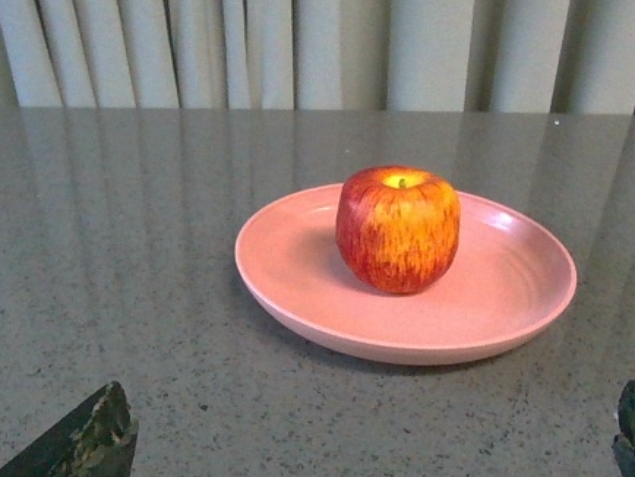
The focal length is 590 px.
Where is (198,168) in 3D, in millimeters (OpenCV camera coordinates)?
(-109, -63, 539)

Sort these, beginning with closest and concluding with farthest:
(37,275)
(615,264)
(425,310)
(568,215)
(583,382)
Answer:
(583,382)
(425,310)
(37,275)
(615,264)
(568,215)

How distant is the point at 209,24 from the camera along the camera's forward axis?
26.69 inches

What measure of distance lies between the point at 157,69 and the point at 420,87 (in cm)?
31.5

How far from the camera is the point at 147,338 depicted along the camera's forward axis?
308 millimetres

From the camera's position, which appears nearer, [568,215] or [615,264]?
[615,264]

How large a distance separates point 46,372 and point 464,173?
398 mm

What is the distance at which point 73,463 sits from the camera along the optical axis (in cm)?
7.6

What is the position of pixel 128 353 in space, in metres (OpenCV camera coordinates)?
(-0.098, 0.059, 0.297)

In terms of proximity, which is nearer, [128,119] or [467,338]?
[467,338]

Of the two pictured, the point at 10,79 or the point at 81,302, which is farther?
the point at 10,79

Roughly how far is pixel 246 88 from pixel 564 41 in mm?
384

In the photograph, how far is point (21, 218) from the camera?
0.436m

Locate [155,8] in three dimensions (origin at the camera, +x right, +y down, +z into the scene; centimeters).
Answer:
(-18.3, -26.0, 66.9)

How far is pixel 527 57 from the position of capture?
2.291ft

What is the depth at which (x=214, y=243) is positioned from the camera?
407 mm

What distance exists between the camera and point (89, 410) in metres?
0.085

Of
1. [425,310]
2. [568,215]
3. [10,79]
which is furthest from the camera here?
[10,79]

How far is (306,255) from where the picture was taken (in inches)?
14.87

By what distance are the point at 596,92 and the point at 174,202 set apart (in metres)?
0.540

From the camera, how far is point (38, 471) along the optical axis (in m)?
0.073

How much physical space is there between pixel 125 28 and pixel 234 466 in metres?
0.591

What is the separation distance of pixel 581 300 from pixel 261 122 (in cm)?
41.9
